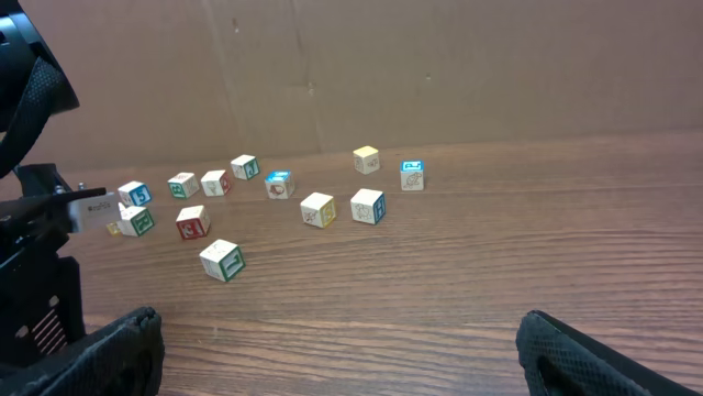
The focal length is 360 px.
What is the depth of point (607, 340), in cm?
26.1
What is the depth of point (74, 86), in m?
0.665
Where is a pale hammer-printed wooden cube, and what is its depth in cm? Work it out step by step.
Location: (221, 257)
Edges: (206, 273), (238, 248)
Size in pixels = sqrt((238 - 206)^2 + (273 - 248)^2) = 41 px
True size ≈ 4.4 cm
Depth = focal length * true size / size in pixels = 360 * 4.4 / 41 = 38.6 cm
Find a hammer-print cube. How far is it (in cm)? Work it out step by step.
Location: (193, 219)
Edges: (190, 206), (196, 238)
Size in pixels = sqrt((196 - 190)^2 + (238 - 206)^2) = 33 px
True size ≈ 4.1 cm
Depth = focal length * true size / size in pixels = 360 * 4.1 / 33 = 44.7 cm
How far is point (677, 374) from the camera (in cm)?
23.4
